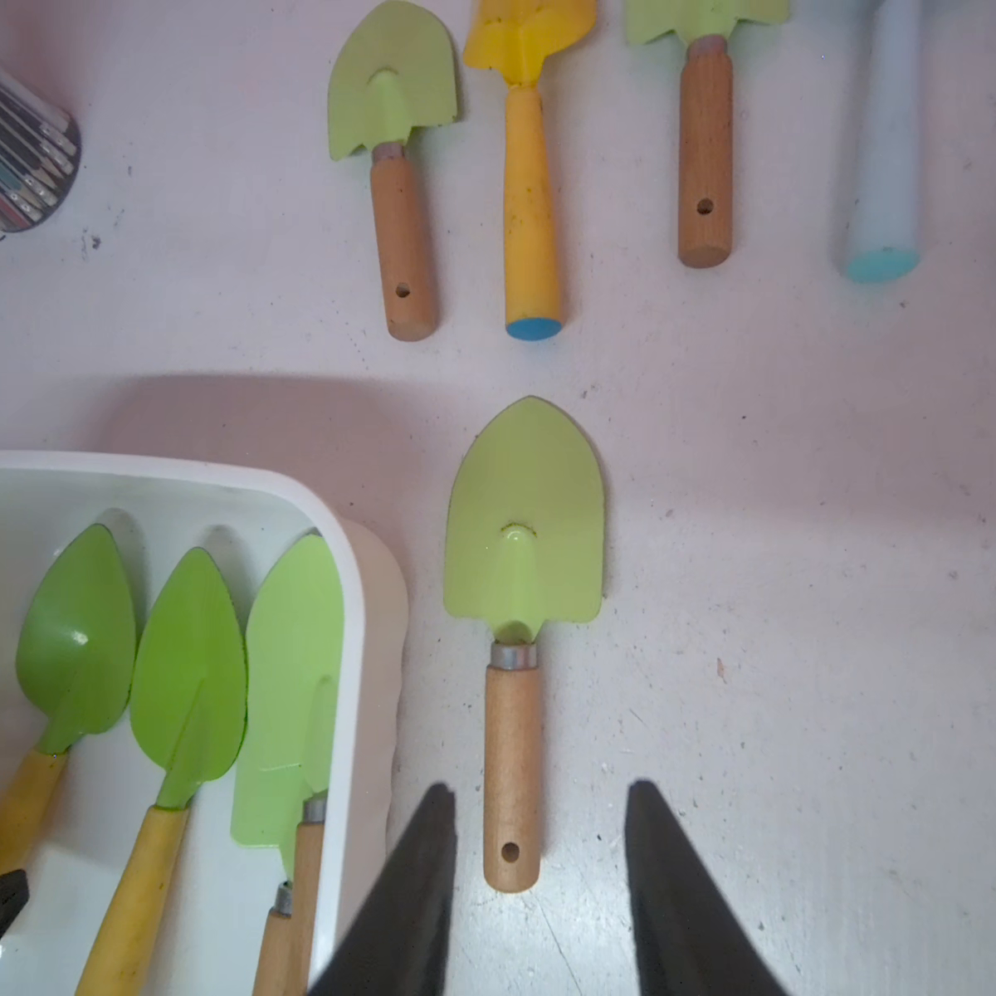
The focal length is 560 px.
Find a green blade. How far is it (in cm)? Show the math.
Position in the image: (523, 568)
Opposite edges: (520, 641), (531, 397)
Size in the image = sqrt((531 - 520)^2 + (641 - 397)^2) = 244 px
Physical size ≈ 10.2 cm
Depth = focal length * physical size / size in the image = 560 * 10.2 / 244 = 23.4 cm
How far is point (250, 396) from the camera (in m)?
0.30
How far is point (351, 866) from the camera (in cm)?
19.5
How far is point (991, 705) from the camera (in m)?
0.20
